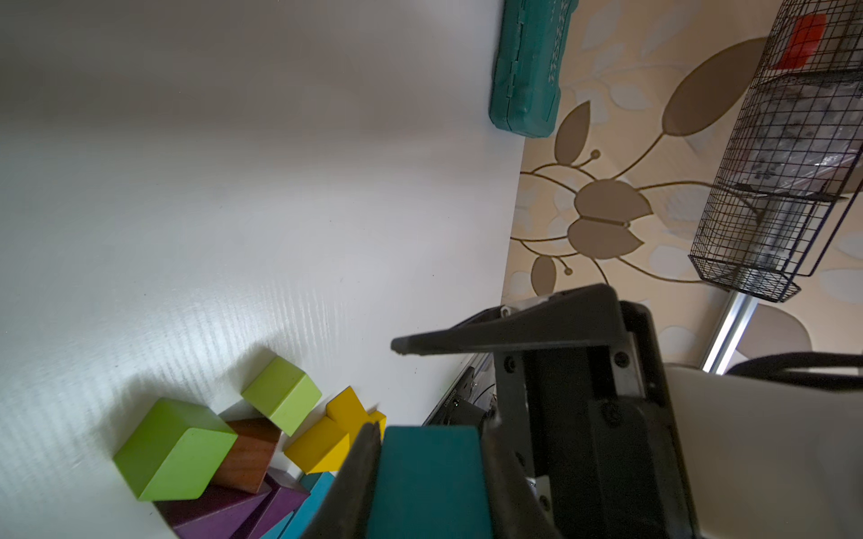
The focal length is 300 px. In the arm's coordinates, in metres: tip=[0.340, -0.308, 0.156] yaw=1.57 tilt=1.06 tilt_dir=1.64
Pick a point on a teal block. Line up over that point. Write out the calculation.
Teal block: pixel (429, 481)
Going straight down, the gripper lands at: (201, 317)
Error right in the image ≈ -0.015 m (measured in the arm's xy plane; from this camera angle, the point appears right of the landing spot)
Error up in the image ≈ 0.008 m (measured in the arm's xy plane; from this camera angle, the point appears below the landing spot)
Image right, in the arm's axes = (cos(yaw), sin(yaw)) = (cos(1.57), sin(1.57)) = (0.001, 1.000)
Image up, in the arm's axes = (-sin(yaw), cos(yaw)) = (-1.000, 0.001)
Move = error right × image right + error up × image up = -0.015 × (0.001, 1.000) + 0.008 × (-1.000, 0.001) = (-0.008, -0.015) m
Goal = tip + move = (0.340, -0.308) + (-0.008, -0.015) = (0.332, -0.323) m
Length of the move = √((-0.008)² + (-0.015)²) = 0.017 m
Lined up to begin with (within 0.02 m)? 0.017 < 0.02, so yes
